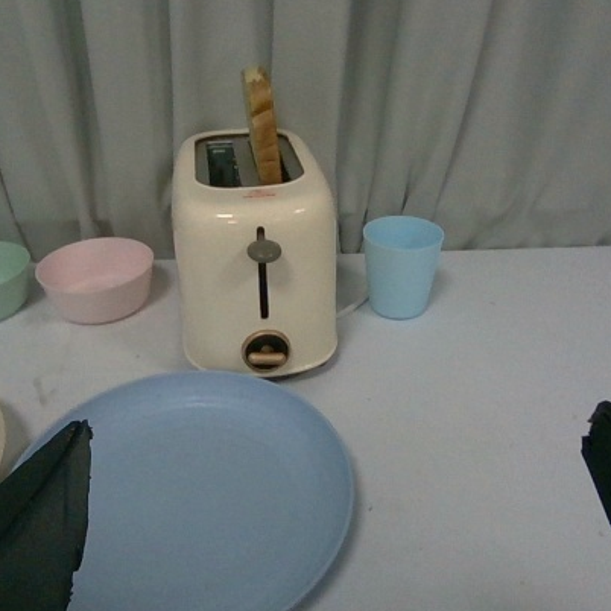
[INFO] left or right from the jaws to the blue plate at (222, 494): Left
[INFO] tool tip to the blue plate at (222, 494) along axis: 21 centimeters
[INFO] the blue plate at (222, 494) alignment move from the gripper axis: Left: 4 centimeters, down: 26 centimeters
